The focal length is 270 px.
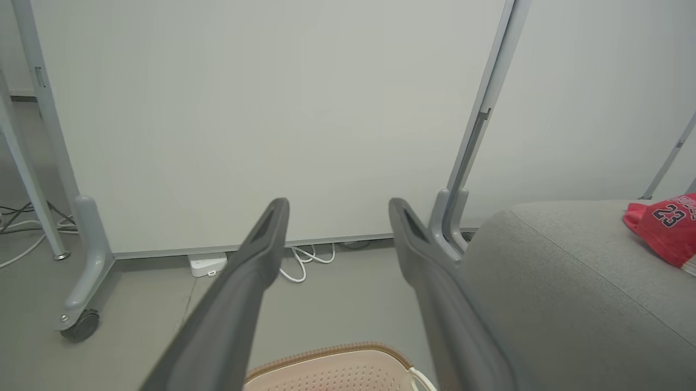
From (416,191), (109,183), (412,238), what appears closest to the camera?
(412,238)

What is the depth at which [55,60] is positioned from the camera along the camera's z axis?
449mm

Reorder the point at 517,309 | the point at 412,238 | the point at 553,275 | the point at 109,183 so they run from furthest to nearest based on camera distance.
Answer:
the point at 109,183
the point at 517,309
the point at 553,275
the point at 412,238

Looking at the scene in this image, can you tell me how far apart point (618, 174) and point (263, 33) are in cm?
143.1

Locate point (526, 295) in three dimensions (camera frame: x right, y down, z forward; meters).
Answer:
(0.330, 0.202, 0.481)

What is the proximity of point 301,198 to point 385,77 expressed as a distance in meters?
0.378

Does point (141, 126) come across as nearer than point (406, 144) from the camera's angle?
Yes

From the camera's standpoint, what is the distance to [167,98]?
532mm

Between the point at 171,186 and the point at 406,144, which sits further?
the point at 406,144

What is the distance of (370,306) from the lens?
27.98 inches

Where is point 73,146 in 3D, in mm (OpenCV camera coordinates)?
(-563, -84, 521)

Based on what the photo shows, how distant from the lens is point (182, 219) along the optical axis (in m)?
0.658

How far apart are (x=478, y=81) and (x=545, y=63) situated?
0.219m

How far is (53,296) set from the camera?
0.598m

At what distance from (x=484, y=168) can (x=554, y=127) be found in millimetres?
267

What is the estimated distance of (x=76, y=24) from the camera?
0.438m

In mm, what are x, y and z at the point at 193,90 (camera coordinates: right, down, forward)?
(-315, -199, 539)

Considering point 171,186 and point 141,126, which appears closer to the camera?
point 141,126

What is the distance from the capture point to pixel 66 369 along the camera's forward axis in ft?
1.536

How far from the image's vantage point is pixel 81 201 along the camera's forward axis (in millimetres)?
564

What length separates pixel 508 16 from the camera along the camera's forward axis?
65.5 cm

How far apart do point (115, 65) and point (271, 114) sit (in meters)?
0.299

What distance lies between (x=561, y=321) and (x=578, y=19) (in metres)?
0.790
